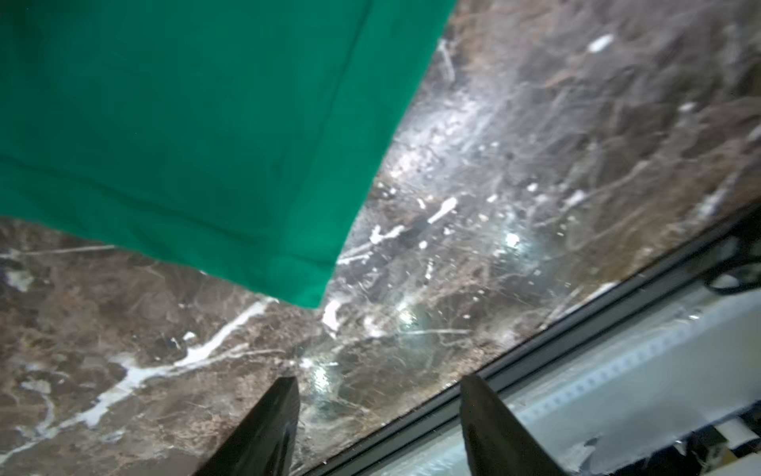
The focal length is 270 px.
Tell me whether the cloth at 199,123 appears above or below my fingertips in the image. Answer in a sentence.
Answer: The cloth at 199,123 appears above the fingertips in the image.
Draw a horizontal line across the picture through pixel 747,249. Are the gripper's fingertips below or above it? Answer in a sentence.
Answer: The gripper's fingertips appear below pixel 747,249 in the picture.
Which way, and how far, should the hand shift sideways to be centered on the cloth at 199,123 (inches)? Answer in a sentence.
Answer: To line the gripper up with the cloth at 199,123, it needs to move 2.1in to the left.
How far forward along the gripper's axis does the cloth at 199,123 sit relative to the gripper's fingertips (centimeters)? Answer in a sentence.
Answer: The approach-axis offset between the TCP and the cloth at 199,123 is 2.2cm.
